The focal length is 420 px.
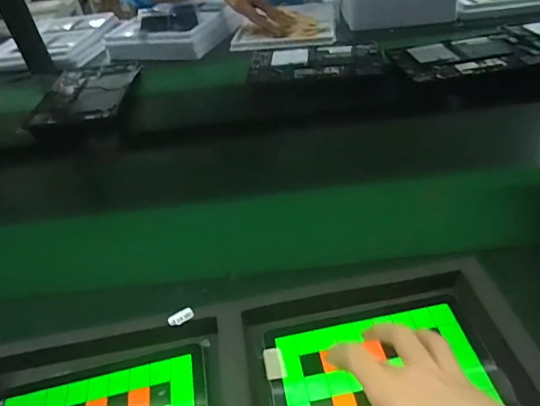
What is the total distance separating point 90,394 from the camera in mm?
324

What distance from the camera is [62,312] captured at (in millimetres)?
443

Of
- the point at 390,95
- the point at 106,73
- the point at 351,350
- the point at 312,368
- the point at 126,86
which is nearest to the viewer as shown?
the point at 351,350

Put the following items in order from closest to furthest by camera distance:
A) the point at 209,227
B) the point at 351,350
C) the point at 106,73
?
the point at 351,350, the point at 209,227, the point at 106,73

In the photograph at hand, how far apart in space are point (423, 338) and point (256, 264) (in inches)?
12.97

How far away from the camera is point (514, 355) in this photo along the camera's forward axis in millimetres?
301

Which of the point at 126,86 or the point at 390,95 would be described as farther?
the point at 126,86

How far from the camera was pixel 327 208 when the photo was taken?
59.3 cm

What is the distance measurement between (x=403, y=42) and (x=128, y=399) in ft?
2.666

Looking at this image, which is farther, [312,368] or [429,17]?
[429,17]

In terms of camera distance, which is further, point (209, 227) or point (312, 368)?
point (209, 227)

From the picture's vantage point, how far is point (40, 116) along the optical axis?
29.94 inches

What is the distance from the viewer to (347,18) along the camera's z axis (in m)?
0.994

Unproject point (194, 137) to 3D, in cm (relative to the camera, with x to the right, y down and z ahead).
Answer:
(-13.8, -12.0, 76.7)

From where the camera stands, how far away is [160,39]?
953mm

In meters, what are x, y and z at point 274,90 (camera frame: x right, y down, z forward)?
(0.009, -0.209, 0.781)

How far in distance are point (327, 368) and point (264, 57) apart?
27.31 inches

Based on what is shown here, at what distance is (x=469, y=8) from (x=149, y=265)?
2.964 feet

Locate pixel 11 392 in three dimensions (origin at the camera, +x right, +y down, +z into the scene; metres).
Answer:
(-0.204, 0.149, 0.330)

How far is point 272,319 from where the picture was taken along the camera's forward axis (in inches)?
14.11

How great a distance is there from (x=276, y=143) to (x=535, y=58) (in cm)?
47.4

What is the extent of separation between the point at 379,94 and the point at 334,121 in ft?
0.302

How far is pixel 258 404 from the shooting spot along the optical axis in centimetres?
30.6
